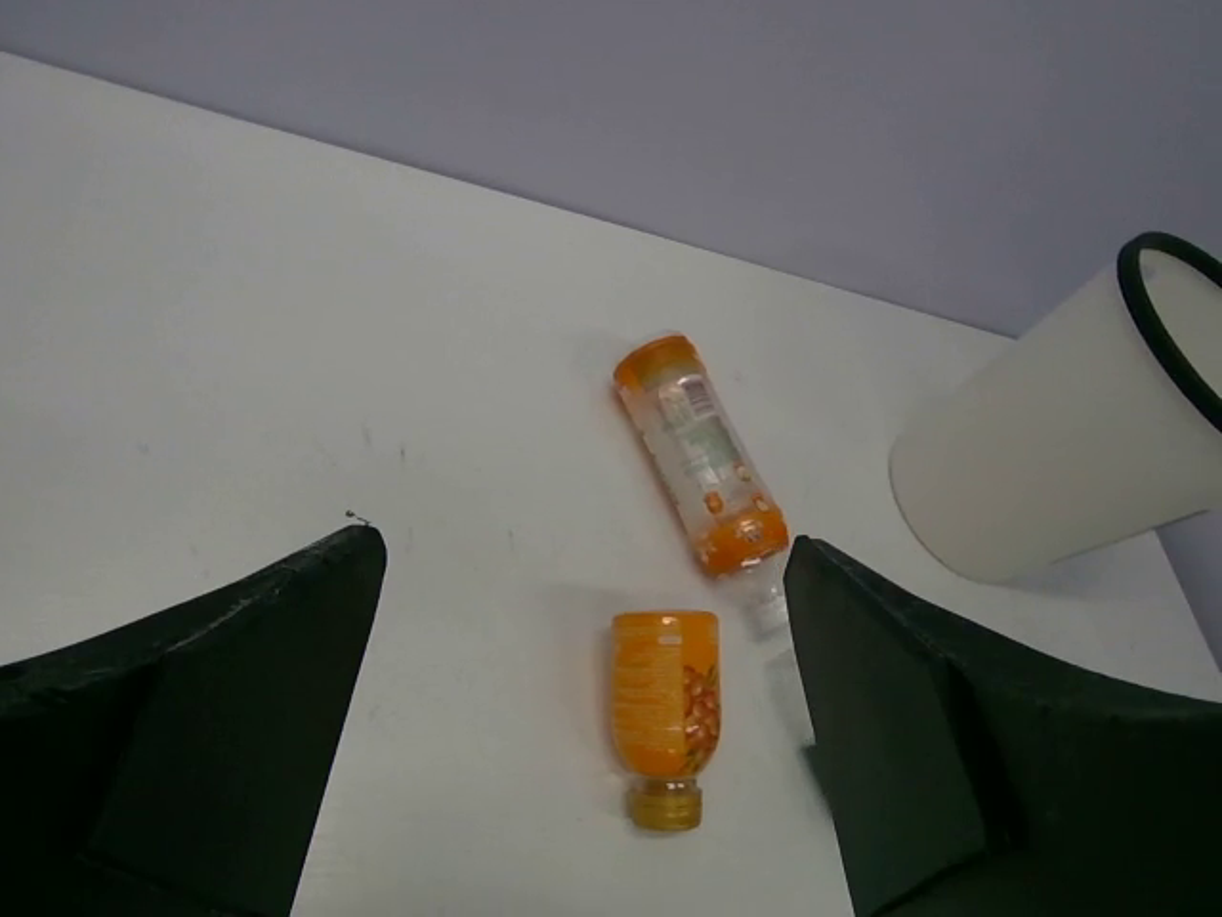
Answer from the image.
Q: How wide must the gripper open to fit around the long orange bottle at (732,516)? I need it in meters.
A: ~0.058 m
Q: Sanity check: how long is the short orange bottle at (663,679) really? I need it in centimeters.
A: ~11.5 cm
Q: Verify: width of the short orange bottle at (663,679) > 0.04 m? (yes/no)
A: yes
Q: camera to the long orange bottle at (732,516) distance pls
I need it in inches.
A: ~19.4 in
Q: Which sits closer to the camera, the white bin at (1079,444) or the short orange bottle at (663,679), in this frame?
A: the short orange bottle
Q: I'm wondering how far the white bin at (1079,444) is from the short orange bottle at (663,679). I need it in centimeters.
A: ~33.4 cm
